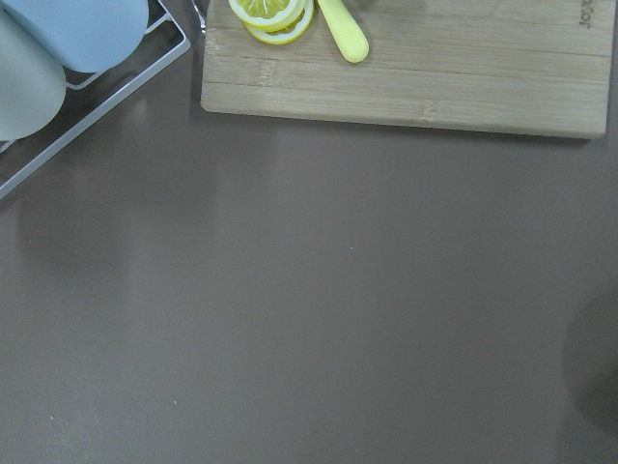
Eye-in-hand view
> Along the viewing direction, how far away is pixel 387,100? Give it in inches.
15 in
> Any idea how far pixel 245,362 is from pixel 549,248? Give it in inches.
11 in
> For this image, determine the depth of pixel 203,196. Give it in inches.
15 in
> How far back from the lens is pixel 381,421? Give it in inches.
15 in
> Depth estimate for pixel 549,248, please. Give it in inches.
15 in
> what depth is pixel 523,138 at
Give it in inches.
15 in
